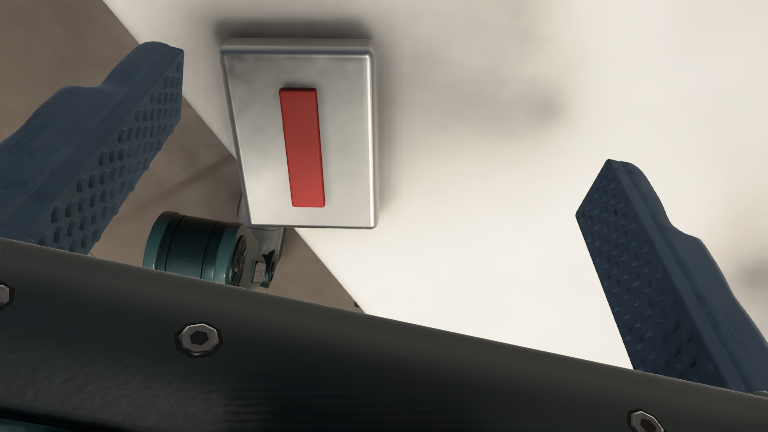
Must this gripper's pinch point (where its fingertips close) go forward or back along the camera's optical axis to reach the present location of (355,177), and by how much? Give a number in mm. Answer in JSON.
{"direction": "forward", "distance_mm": 51}

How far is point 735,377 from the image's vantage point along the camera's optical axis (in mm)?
96

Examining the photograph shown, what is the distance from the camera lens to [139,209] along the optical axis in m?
1.146

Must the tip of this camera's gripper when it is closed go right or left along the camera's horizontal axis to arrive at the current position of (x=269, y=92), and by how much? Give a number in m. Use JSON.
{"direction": "left", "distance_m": 0.040}

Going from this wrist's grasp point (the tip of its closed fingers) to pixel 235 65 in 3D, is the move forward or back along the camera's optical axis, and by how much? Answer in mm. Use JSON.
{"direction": "forward", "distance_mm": 30}

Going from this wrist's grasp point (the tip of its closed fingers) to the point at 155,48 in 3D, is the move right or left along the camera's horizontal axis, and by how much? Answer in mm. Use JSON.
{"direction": "left", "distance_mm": 56}

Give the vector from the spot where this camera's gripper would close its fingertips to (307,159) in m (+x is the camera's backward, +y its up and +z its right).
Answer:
(-0.044, -0.001, -0.029)

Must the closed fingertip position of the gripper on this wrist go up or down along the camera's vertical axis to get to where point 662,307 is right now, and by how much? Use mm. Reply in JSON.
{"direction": "down", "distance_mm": 39}

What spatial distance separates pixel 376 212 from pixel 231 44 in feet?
0.250

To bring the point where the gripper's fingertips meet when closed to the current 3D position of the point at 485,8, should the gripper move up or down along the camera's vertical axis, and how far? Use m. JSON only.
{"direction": "up", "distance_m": 0.044}

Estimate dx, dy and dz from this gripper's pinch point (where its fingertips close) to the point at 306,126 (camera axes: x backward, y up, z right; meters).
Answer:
(-0.037, 0.009, -0.028)

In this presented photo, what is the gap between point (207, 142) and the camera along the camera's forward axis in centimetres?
105.3

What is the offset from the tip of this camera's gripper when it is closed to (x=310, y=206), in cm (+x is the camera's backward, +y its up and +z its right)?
(-5.6, -1.7, -3.0)

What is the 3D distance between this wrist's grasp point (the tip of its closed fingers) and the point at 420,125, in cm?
5.4

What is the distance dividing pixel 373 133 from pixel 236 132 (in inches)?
1.83

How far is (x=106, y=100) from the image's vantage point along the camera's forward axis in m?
0.111

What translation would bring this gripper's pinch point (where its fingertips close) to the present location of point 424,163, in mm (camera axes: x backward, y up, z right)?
(-60, -1, 12)

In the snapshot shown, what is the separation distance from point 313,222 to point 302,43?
0.217 ft

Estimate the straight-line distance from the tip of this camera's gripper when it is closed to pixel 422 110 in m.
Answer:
0.052

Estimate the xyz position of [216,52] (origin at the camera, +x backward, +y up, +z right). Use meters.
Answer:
(-0.191, 0.054, -0.056)
